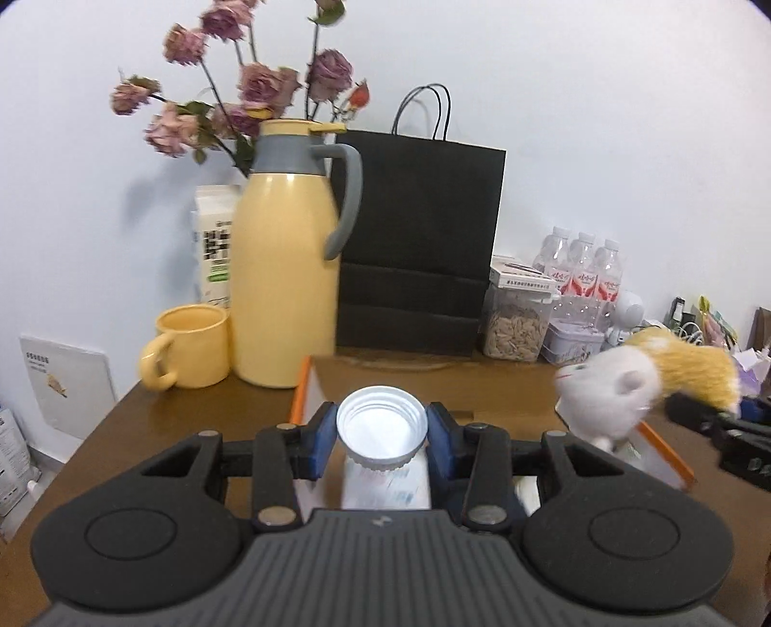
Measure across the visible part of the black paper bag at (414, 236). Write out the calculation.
Real span ≈ 32.7 cm
Endpoints: (404, 352), (423, 138)
Apparent span = sqrt((423 - 404)^2 + (352 - 138)^2) = 215 px
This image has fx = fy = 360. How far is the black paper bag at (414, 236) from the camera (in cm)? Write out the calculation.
Depth = focal length * real span / apparent span = 360 * 32.7 / 215 = 54.8 cm
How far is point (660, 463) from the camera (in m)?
0.24
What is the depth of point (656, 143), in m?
0.54
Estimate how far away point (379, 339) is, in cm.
56.2
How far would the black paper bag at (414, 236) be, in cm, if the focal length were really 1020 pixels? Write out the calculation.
Depth = focal length * real span / apparent span = 1020 * 32.7 / 215 = 155.1 cm
